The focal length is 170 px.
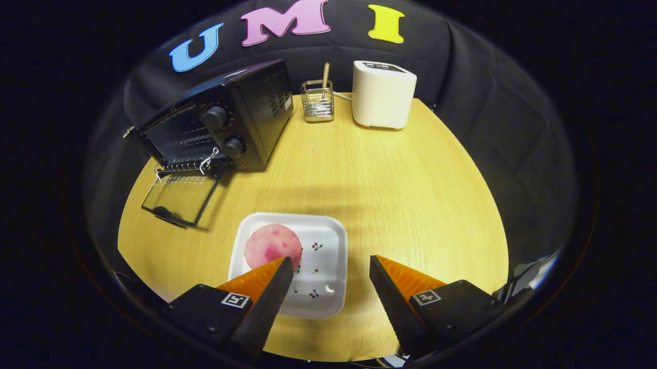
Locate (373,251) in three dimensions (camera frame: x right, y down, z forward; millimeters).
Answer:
(53, 90, 200)

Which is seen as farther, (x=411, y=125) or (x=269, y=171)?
(x=411, y=125)

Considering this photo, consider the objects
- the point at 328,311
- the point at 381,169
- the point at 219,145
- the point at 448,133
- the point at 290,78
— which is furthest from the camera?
the point at 290,78

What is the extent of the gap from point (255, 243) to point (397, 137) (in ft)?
1.166

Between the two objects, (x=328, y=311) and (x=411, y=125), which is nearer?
(x=328, y=311)

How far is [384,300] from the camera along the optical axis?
3.67 inches

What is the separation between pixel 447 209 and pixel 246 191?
33.9cm

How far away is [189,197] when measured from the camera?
0.262m

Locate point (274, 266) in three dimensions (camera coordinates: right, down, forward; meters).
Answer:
(-0.049, 0.073, 0.122)

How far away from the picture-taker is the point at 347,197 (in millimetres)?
249

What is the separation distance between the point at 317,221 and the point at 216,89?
244mm

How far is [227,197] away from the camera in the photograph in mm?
259

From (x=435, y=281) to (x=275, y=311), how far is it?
0.364ft

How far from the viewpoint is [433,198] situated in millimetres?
241

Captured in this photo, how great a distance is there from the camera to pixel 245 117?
0.186 m

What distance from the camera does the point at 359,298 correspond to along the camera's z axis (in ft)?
0.540

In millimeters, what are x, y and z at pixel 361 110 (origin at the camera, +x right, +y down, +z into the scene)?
(62, -199, 318)

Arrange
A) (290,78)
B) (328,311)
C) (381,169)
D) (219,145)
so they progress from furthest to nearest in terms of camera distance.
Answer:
(290,78)
(381,169)
(219,145)
(328,311)

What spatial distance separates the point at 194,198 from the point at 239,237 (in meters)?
0.176

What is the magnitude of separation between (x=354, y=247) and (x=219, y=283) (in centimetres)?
21.3

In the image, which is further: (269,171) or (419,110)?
(419,110)

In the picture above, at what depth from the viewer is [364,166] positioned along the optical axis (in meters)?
0.284

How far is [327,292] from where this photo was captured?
0.558 ft
